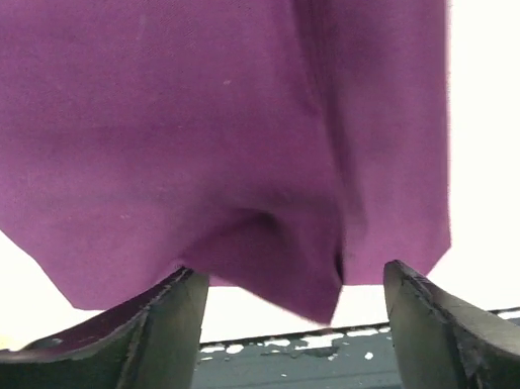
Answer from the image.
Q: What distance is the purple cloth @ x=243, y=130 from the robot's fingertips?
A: 0.058 metres
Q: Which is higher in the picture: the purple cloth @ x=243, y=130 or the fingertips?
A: the purple cloth @ x=243, y=130
